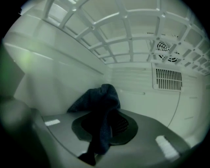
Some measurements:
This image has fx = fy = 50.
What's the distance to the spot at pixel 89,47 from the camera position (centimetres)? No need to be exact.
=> around 8 centimetres
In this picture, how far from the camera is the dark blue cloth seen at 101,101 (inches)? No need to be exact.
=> around 4 inches
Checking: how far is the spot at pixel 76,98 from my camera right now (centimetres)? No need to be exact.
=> around 8 centimetres
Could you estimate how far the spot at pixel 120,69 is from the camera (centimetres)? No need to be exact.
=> around 13 centimetres
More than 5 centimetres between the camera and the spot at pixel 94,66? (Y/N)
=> Y
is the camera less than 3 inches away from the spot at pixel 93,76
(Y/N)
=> N
